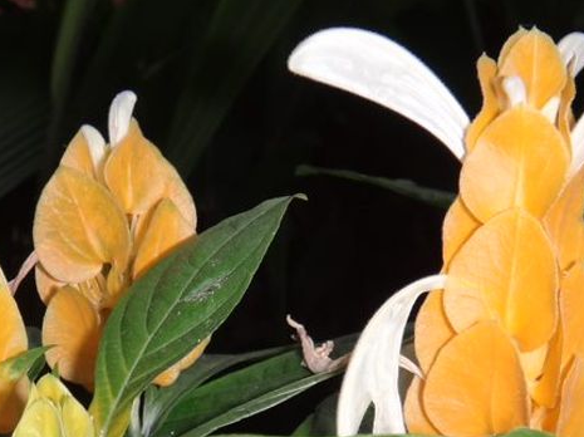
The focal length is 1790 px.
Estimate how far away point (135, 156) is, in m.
0.36
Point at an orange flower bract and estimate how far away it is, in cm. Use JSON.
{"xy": [103, 237], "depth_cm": 35.3}
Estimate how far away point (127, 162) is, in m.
0.36
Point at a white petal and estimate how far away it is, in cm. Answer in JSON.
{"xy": [382, 372], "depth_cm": 31.3}
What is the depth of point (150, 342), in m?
0.33
